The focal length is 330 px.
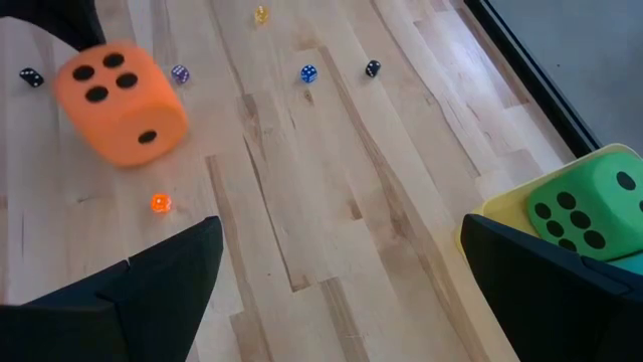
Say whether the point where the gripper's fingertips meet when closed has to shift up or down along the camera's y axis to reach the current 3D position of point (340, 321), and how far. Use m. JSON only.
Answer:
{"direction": "down", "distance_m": 0.105}

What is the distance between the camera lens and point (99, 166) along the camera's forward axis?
0.318 m

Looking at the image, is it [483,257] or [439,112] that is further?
[439,112]

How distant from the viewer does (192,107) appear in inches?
14.01

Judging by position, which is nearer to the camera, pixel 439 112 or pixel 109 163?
pixel 109 163

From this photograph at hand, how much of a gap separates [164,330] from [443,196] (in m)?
0.316

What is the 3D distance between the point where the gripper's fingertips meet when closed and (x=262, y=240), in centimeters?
21.0

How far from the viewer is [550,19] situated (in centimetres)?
183.2

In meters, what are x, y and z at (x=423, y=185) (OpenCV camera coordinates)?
(0.109, 0.006, 0.346)

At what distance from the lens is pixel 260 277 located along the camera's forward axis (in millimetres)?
292

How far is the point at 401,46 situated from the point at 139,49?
11.99 inches

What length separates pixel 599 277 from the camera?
0.213 feet

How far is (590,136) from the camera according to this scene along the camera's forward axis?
0.372m

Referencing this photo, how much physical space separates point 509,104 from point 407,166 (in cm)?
17.0

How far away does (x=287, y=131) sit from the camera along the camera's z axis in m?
0.356

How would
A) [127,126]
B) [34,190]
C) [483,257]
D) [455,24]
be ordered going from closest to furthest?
1. [483,257]
2. [127,126]
3. [34,190]
4. [455,24]

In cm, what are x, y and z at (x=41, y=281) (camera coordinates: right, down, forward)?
(-23.4, 8.5, 27.3)

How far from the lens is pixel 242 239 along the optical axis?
30.4 cm

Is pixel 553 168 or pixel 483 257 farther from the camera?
pixel 553 168

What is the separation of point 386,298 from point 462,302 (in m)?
0.072

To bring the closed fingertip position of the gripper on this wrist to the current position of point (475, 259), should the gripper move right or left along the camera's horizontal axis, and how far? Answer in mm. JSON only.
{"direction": "right", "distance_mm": 37}

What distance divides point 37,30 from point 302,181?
1.172 feet

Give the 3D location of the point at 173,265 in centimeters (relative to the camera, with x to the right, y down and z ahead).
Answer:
(-3.4, 2.0, 7.6)

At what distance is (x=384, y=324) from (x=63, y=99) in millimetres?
322

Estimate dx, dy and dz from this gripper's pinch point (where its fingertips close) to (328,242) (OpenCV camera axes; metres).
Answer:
(-0.003, 0.041, 0.202)

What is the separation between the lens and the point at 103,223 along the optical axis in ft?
0.973

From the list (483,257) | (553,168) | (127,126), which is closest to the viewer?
(483,257)
